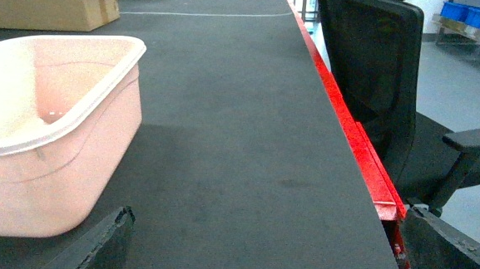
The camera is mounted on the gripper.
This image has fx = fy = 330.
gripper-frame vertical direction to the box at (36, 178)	down
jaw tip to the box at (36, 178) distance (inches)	11
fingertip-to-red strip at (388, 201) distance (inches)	15
